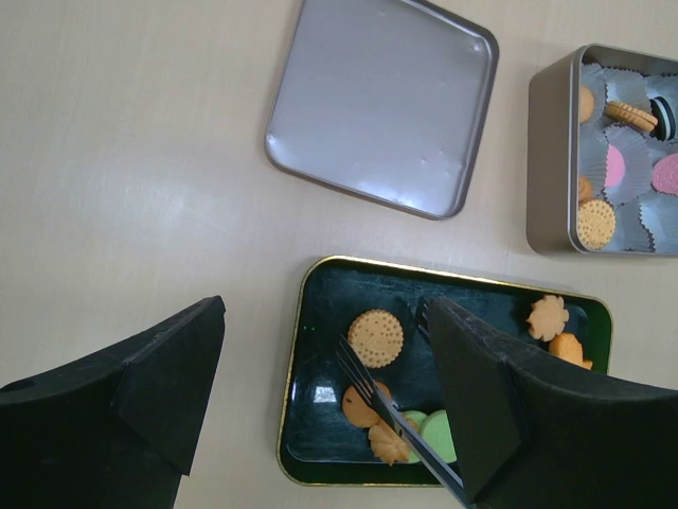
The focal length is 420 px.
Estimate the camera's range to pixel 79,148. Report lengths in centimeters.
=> ~29.8 centimeters.
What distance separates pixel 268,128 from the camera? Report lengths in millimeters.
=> ~333 millimeters.
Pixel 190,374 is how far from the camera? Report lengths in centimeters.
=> ~11.6 centimeters.
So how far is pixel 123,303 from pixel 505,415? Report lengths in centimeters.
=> ~29.7 centimeters.
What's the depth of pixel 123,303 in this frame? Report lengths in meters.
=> ~0.305 meters.
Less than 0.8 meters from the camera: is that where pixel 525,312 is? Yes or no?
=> Yes.
